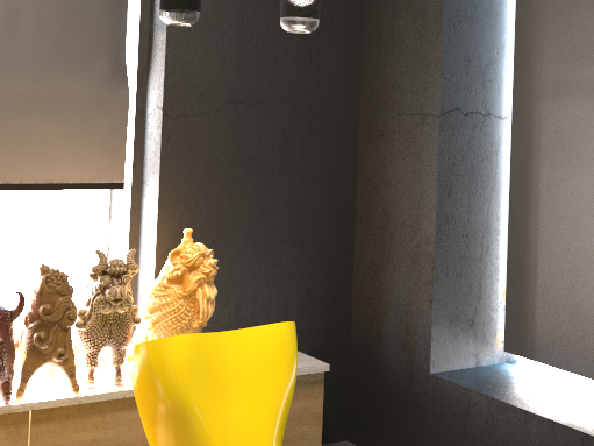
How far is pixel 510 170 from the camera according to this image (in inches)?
198

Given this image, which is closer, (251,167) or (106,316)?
(106,316)

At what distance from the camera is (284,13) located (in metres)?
3.14

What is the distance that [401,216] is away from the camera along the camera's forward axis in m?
5.11

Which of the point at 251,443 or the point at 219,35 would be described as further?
the point at 219,35

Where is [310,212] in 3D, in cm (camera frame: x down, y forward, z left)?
(-6, 533, -7)

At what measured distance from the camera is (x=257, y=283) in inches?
205

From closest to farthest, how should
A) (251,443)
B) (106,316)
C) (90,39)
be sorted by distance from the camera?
(251,443) → (106,316) → (90,39)

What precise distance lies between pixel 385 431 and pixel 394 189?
3.91ft

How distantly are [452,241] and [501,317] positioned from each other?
19.9 inches

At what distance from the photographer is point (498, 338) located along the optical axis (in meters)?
5.15

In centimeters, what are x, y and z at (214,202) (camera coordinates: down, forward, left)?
(-10, 505, 40)

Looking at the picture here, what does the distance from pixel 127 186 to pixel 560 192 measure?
208cm

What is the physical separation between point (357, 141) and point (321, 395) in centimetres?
130

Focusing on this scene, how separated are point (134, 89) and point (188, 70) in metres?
0.31

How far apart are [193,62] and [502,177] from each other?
5.30 feet

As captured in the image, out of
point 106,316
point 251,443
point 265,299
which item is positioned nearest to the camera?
point 251,443

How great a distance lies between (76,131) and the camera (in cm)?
488

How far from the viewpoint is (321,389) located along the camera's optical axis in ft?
16.4

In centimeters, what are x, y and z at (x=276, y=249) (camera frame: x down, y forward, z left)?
(13, 525, 10)

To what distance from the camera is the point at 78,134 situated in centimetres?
489

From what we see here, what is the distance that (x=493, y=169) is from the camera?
503 cm
